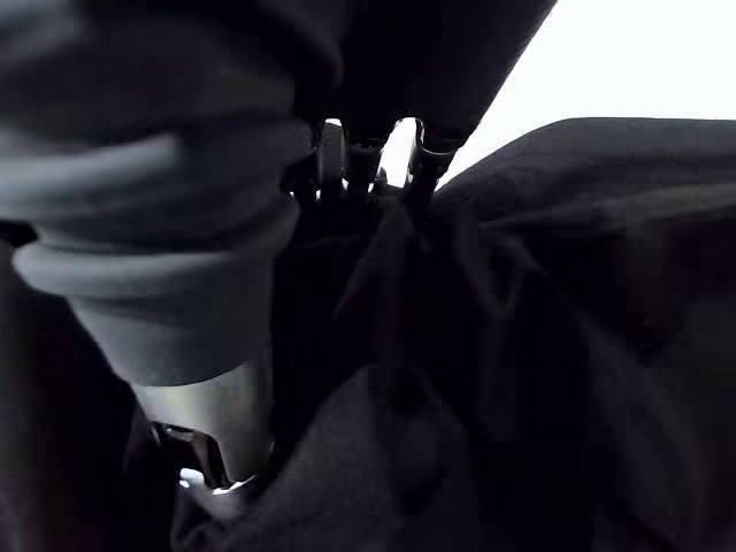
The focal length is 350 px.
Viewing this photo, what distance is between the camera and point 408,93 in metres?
0.069

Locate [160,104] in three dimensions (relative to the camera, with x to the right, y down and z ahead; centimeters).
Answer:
(-2.2, -2.1, 3.9)

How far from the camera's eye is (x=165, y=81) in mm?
38

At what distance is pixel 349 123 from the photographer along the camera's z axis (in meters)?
0.075

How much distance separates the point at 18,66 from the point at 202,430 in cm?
5.7

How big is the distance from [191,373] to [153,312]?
13 mm

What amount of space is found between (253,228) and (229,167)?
0.010 metres

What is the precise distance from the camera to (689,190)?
0.408 ft

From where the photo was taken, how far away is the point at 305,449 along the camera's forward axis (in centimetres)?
7.1

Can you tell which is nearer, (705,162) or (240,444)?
(240,444)

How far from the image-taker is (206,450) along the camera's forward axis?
65mm

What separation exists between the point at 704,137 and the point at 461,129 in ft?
0.371

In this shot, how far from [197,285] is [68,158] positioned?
2.2cm

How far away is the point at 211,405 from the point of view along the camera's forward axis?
0.062 meters

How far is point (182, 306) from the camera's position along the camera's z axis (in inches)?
2.14

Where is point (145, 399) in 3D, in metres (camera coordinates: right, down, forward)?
(-0.038, 0.020, 0.062)

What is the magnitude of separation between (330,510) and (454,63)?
85mm

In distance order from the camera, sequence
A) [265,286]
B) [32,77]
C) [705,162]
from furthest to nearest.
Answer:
[705,162], [265,286], [32,77]

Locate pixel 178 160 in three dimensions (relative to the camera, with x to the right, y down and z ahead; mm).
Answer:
(-22, -16, 44)

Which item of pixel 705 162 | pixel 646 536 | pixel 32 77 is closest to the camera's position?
pixel 32 77

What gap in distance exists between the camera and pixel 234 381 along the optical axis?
6.3cm

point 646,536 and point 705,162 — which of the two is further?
point 705,162
